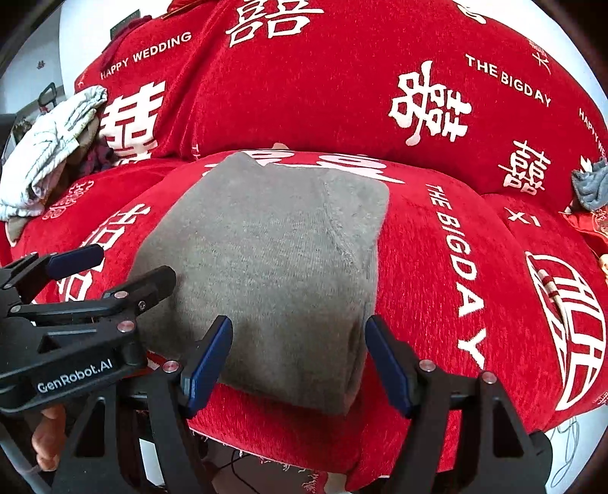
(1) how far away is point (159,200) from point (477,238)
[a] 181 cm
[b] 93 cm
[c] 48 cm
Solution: [c]
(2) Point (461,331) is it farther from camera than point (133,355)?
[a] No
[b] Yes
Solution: [b]
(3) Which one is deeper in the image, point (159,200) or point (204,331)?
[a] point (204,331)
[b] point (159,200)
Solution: [b]
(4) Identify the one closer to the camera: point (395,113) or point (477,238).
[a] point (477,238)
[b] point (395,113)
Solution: [a]
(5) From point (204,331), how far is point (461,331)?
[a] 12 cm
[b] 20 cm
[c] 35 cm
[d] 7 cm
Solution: [b]
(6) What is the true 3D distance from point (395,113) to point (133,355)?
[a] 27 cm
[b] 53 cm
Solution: [b]
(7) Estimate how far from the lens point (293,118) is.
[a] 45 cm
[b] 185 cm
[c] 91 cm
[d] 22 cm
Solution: [a]
